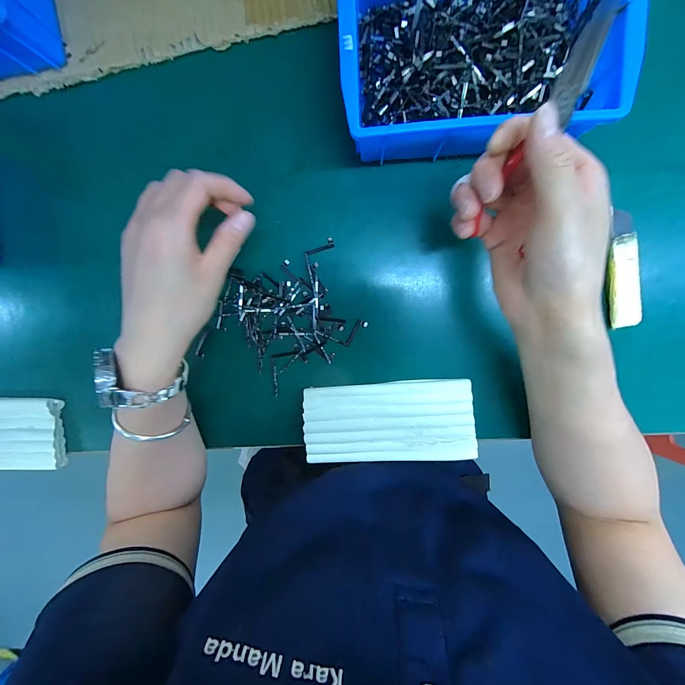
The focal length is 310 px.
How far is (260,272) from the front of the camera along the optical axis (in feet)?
1.002

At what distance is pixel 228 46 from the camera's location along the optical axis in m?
0.283

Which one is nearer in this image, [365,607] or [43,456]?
[365,607]

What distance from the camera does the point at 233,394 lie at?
0.332 metres

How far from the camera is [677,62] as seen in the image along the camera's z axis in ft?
0.902

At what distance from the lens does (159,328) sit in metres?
0.220

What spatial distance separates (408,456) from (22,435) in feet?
1.380

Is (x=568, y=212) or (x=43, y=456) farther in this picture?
(x=43, y=456)

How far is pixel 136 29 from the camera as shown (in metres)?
0.281

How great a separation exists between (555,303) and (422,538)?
0.654 ft

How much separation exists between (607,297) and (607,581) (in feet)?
0.772

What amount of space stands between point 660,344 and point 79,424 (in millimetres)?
614

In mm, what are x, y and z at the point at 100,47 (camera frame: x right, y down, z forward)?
(-222, -272, 288)

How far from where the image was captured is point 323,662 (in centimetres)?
16.9

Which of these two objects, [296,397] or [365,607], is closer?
[365,607]

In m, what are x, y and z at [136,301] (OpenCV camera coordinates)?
(-0.144, -0.029, 0.218)

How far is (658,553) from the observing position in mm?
247

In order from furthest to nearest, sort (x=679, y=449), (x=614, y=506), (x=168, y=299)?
(x=679, y=449)
(x=614, y=506)
(x=168, y=299)

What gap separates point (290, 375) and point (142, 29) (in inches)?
13.46

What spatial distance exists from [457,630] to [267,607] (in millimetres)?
115

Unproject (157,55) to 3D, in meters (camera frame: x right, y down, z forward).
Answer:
(-0.170, -0.263, 0.287)

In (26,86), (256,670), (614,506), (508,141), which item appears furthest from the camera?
(26,86)

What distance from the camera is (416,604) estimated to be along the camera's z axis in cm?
20.0
